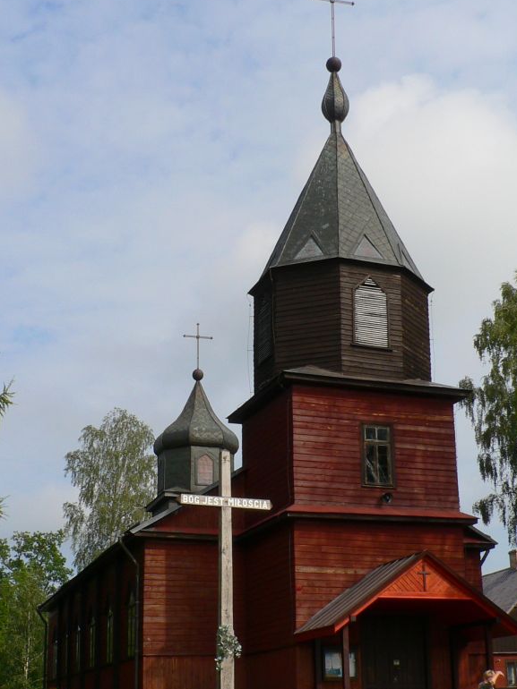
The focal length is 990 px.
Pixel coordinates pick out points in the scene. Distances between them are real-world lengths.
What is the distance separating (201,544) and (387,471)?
17.3ft

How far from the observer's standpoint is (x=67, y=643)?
35.5 metres

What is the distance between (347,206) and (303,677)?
12.1 meters

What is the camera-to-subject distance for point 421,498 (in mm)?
23496

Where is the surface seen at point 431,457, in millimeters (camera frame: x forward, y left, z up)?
(23943, -4179, -2741)

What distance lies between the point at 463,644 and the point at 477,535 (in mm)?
6063

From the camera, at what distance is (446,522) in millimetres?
23263

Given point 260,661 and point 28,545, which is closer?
point 260,661

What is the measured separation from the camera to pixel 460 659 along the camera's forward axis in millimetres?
22332

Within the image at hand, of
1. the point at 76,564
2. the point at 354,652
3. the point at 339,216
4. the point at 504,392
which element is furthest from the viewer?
the point at 76,564

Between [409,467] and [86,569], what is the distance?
1247 centimetres

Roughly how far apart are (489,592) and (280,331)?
29.1 metres

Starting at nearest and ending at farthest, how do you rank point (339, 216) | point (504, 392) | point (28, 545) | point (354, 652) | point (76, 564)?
point (354, 652), point (339, 216), point (504, 392), point (76, 564), point (28, 545)

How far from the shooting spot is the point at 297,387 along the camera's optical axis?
23100 mm

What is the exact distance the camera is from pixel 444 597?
20306 mm

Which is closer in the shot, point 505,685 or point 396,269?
point 396,269

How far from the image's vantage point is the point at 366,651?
71.8ft

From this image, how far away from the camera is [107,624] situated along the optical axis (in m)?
29.3

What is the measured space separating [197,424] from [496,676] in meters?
21.6

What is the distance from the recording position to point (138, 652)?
79.7 feet

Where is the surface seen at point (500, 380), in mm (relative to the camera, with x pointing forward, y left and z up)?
(32351, -7868, -1185)

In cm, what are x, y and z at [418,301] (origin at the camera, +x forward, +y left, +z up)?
(2575, -414, 112)
